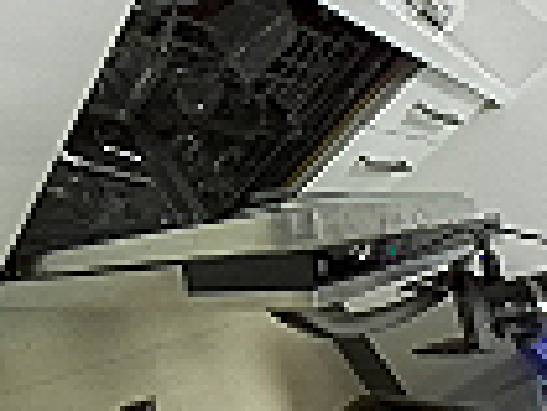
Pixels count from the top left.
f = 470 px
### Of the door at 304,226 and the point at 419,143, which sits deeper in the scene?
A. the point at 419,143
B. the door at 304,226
A

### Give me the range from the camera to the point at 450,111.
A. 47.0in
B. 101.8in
A

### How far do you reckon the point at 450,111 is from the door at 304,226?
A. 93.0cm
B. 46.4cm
A

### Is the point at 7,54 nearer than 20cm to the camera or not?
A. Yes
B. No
B

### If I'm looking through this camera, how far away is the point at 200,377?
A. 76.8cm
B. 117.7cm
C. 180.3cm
B

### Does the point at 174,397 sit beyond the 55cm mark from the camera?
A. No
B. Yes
B

